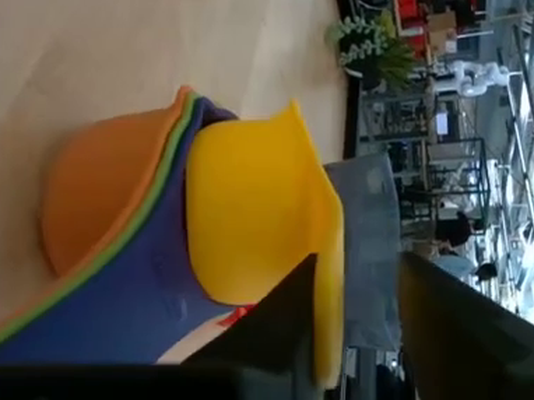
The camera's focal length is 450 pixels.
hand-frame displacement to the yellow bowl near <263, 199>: Left: 2.7cm, then up: 0.6cm, then forward: 3.0cm
